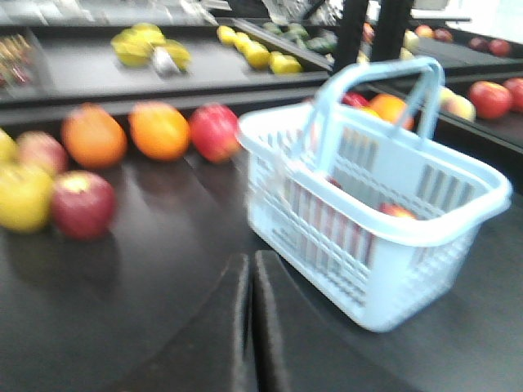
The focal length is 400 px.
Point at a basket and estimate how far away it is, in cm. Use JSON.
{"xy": [382, 265], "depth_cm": 37.6}
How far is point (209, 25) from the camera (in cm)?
155.7
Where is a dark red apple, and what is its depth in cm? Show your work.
Pixel: (512, 85)
Endpoints: (513, 77), (513, 110)
Size in pixels = 110 − 77 = 33 px
True size ≈ 9.0 cm
Depth = focal length × true size ÷ size in pixels = 400 × 9.0 ÷ 33 = 109.1 cm
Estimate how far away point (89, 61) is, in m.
1.213
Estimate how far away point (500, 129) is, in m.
0.987
